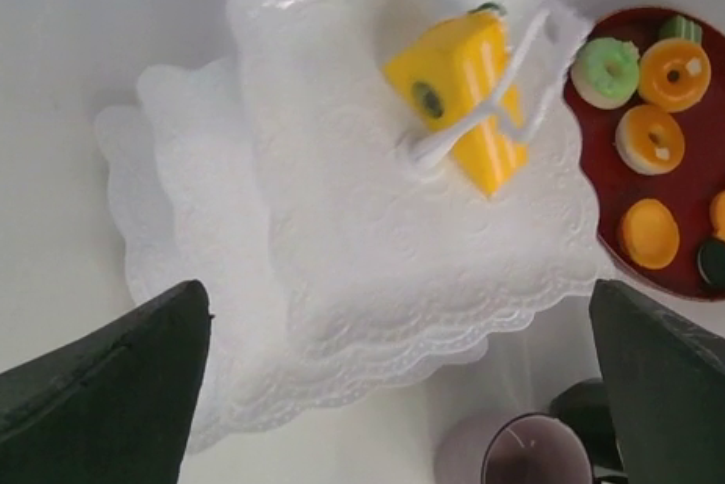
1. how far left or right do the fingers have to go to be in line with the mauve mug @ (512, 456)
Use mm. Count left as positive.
-85
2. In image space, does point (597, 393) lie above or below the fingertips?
below
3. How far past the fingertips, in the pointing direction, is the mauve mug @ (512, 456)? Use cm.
11
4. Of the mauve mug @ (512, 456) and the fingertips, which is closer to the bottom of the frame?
the mauve mug @ (512, 456)
